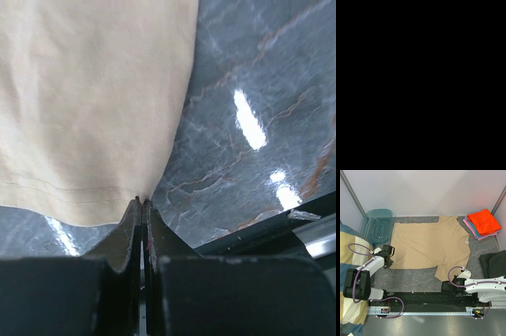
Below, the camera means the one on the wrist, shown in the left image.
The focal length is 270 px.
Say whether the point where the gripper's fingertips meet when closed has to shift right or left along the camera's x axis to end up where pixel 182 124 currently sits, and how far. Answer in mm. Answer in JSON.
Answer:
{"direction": "right", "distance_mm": 21}

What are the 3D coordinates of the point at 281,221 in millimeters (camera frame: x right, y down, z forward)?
(69, 33, 174)

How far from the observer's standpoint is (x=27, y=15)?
0.146 metres

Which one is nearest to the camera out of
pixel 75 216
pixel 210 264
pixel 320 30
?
pixel 210 264

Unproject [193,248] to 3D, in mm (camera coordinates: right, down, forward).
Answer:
(15, 49, 167)

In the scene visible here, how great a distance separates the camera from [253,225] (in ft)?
0.562

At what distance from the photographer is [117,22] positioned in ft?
0.463

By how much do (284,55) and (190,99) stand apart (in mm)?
50

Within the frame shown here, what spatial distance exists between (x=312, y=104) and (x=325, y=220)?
0.070 m

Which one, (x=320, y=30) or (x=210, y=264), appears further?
(x=320, y=30)

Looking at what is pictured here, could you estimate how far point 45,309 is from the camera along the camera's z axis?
0.029m

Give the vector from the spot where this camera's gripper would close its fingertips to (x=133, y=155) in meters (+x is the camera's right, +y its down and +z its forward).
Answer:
(-0.006, -0.029, 0.008)

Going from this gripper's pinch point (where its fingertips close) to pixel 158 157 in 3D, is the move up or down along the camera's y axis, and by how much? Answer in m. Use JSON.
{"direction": "up", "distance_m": 0.027}

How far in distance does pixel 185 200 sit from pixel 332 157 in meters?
0.080

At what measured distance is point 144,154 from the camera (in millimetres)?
155

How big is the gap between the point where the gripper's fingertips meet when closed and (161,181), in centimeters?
2.0

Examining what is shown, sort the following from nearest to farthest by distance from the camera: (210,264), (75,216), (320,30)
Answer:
(210,264)
(320,30)
(75,216)

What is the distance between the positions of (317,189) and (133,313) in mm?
127

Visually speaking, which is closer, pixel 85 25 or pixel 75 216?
pixel 85 25

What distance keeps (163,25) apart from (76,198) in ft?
0.355

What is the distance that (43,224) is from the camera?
0.177 metres

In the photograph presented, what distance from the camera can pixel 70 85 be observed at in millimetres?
150

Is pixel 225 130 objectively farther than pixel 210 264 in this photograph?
Yes

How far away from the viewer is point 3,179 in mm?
170

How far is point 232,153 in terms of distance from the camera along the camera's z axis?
0.152 m

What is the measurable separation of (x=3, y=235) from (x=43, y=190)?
5.3 cm

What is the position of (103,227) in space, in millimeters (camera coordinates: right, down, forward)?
(-41, 38, 172)
